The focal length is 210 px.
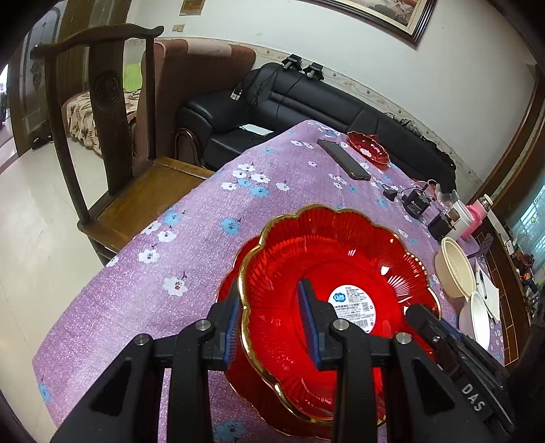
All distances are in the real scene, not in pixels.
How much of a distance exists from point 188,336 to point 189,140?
1.324m

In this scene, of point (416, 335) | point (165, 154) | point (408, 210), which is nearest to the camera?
point (416, 335)

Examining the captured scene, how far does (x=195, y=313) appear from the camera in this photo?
15.7cm

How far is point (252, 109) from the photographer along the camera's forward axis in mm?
1352

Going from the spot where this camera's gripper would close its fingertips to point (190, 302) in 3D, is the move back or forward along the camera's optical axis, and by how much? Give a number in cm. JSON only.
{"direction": "forward", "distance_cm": 3.1}

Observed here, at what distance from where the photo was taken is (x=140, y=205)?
1.756 ft

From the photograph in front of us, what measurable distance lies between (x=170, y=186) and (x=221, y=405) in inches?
25.59

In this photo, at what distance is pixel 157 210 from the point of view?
549 millimetres

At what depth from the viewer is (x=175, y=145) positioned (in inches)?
47.70

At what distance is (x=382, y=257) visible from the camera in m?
0.173

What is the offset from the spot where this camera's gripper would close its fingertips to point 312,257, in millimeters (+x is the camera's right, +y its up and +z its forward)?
(32, 13, 31)

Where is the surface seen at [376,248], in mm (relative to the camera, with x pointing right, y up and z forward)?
(95, -17, 175)

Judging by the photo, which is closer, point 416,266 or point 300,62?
point 416,266

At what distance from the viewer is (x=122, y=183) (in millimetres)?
546

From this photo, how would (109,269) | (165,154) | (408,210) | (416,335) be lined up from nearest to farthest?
(416,335), (109,269), (408,210), (165,154)

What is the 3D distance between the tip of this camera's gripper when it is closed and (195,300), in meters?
0.078

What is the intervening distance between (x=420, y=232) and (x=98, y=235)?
821 mm

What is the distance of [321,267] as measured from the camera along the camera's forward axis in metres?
0.161

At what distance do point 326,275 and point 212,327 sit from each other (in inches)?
4.18

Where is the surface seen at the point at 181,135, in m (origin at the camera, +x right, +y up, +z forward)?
(-0.570, 0.595, 1.145)

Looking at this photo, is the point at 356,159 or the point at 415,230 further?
the point at 356,159

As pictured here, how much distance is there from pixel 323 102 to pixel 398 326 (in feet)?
4.858

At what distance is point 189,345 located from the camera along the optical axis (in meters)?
0.065

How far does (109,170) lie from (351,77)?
1685 millimetres

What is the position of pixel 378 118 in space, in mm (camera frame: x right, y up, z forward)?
(767, 798, 1211)

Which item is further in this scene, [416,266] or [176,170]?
[176,170]

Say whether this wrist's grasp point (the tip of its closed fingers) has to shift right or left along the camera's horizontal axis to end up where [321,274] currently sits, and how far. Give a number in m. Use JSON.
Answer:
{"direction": "right", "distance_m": 0.039}
